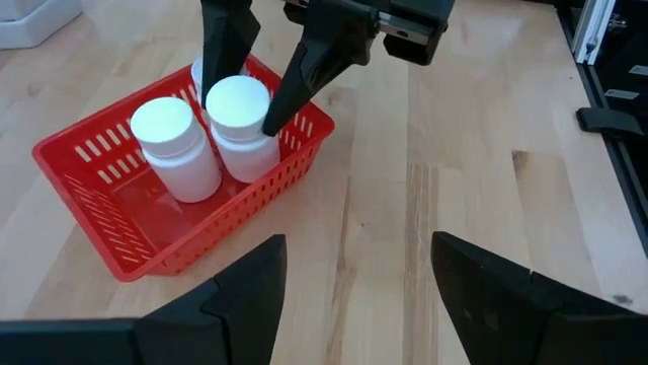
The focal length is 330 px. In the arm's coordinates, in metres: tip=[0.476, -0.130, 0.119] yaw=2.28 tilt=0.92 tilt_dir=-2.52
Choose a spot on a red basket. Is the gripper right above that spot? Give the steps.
Red basket: pixel (152, 232)
Where the gripper would land: (323, 315)
Gap right in the image ≈ -0.121 m
Gap up in the image ≈ 0.052 m
Image right, in the arm's axes = (cos(yaw), sin(yaw)) = (cos(2.28), sin(2.28)) = (-0.651, 0.759)
Image up, in the arm's axes = (-sin(yaw), cos(yaw)) = (-0.759, -0.651)
Move = gap right * image right + gap up * image up = -0.121 * (-0.651, 0.759) + 0.052 * (-0.759, -0.651) = (0.039, -0.126) m
Target = tip + move = (0.476, -0.130) + (0.039, -0.126) = (0.515, -0.256) m
Distance to move = sqrt(0.039^2 + (-0.126)^2) = 0.132 m
Lined up (within 0.02 m)? 0.132 >= 0.02, so no
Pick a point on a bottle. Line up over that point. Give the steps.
Bottle: pixel (169, 133)
Where the gripper would land: (323, 315)
Gap right in the image ≈ -0.095 m
Gap up in the image ≈ 0.083 m
Image right, in the arm's axes = (cos(yaw), sin(yaw)) = (cos(2.28), sin(2.28)) = (-0.651, 0.759)
Image up, in the arm's axes = (-sin(yaw), cos(yaw)) = (-0.759, -0.651)
Move = gap right * image right + gap up * image up = -0.095 * (-0.651, 0.759) + 0.083 * (-0.759, -0.651) = (-0.001, -0.126) m
Target = tip + move = (0.476, -0.130) + (-0.001, -0.126) = (0.475, -0.256) m
Distance to move = sqrt((-0.001)^2 + (-0.126)^2) = 0.126 m
Lined up before the move (within 0.02 m)? 0.126 >= 0.02, so no
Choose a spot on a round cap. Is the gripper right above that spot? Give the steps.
Round cap: pixel (239, 95)
Where the gripper would land: (323, 315)
Gap right in the image ≈ -0.057 m
Gap up in the image ≈ 0.100 m
Image right, in the arm's axes = (cos(yaw), sin(yaw)) = (cos(2.28), sin(2.28)) = (-0.651, 0.759)
Image up, in the arm's axes = (-sin(yaw), cos(yaw)) = (-0.759, -0.651)
Move = gap right * image right + gap up * image up = -0.057 * (-0.651, 0.759) + 0.100 * (-0.759, -0.651) = (-0.039, -0.108) m
Target = tip + move = (0.476, -0.130) + (-0.039, -0.108) = (0.437, -0.238) m
Distance to move = sqrt((-0.039)^2 + (-0.108)^2) = 0.115 m
Lined up (within 0.02 m)? 0.115 >= 0.02, so no
